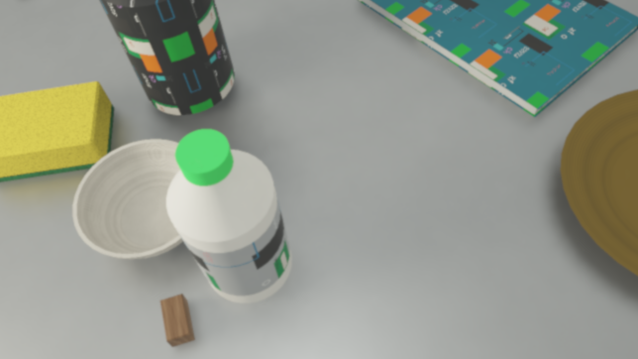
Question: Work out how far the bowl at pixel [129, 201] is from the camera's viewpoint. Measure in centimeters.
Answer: 44.8cm.

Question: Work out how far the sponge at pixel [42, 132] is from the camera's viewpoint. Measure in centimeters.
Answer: 45.5cm.

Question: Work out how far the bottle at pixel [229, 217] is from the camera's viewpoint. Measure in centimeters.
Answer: 30.8cm.

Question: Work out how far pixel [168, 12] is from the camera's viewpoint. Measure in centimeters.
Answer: 40.5cm.

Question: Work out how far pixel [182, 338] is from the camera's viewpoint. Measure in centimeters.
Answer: 37.3cm.

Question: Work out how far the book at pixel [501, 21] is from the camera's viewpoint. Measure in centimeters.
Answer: 52.5cm.

